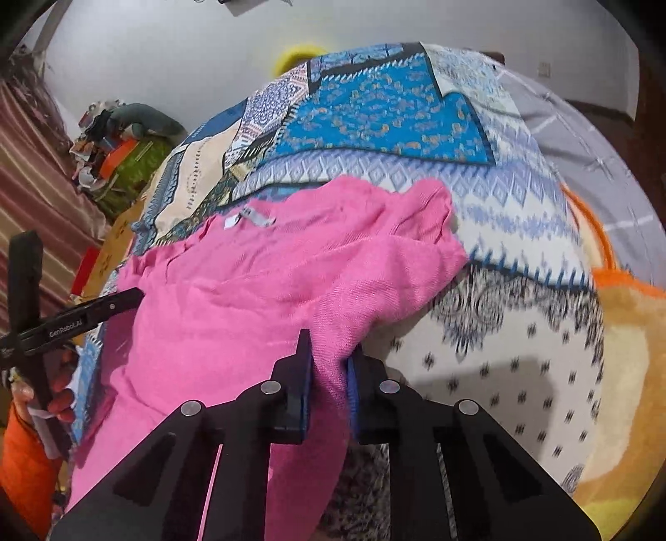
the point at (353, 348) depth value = 107 mm.
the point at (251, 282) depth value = 149 mm.
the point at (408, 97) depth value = 268 mm.
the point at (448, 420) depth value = 62 mm.
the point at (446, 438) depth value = 61 mm.
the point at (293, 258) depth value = 150 mm.
